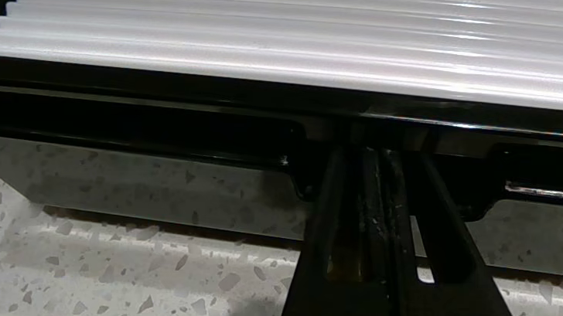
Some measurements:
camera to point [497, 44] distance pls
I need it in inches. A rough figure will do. 4 in
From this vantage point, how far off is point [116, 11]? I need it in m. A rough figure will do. 0.12 m
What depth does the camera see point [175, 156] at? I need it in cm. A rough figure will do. 12 cm
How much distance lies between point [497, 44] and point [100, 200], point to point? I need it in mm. 114 mm
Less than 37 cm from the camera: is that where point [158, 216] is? yes
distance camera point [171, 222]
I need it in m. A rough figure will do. 0.16 m
